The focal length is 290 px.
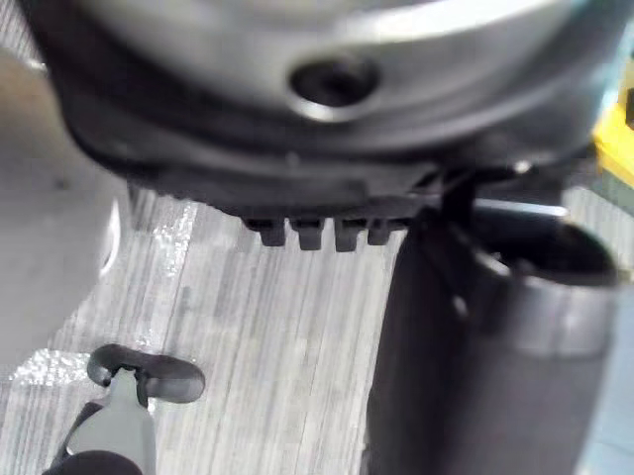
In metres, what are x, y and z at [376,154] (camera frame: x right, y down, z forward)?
(0.008, -0.017, 0.051)

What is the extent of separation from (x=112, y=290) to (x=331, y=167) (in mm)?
635

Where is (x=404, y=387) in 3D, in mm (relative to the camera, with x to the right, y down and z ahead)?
(16, 29, 64)

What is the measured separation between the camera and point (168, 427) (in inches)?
22.46

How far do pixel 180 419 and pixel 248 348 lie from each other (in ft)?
0.576

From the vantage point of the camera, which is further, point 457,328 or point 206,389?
point 206,389

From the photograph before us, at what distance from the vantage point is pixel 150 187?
0.064m

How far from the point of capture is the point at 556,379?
46 mm

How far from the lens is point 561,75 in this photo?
0.041 meters

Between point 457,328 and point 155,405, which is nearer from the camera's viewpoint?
point 457,328

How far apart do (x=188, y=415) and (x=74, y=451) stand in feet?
1.009

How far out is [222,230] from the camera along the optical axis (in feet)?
1.976

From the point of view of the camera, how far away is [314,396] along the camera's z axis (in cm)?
67.3

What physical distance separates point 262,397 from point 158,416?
19.3 centimetres

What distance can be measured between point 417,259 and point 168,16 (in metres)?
0.056

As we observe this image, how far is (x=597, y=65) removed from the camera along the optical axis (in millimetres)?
40

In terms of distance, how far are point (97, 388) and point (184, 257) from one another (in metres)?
0.273

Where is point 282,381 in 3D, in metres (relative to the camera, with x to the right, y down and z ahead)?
(-0.101, 0.276, 0.646)

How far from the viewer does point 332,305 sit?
683 mm

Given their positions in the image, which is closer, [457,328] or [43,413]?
[457,328]

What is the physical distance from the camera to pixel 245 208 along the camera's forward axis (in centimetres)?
7.3
